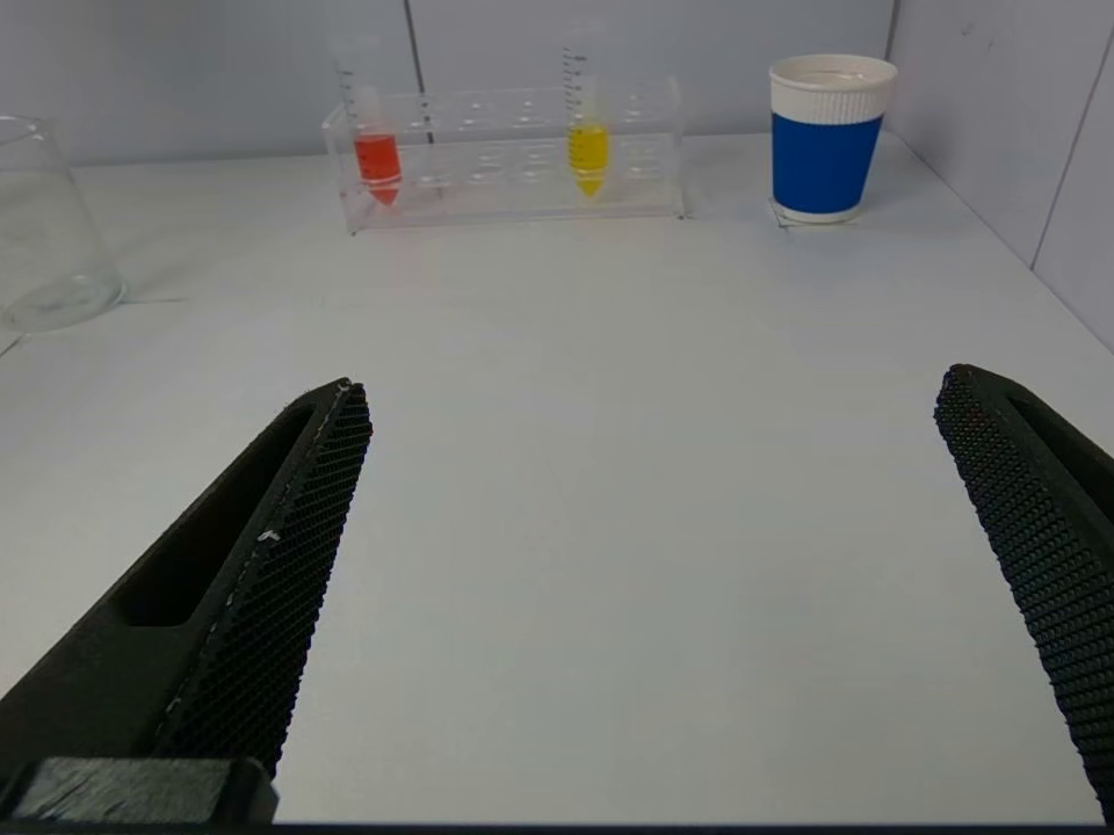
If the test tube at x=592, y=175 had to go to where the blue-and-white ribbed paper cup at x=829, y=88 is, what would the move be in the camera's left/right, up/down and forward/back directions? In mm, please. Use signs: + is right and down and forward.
[+139, -27, -73]
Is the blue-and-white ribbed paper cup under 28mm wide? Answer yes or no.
No
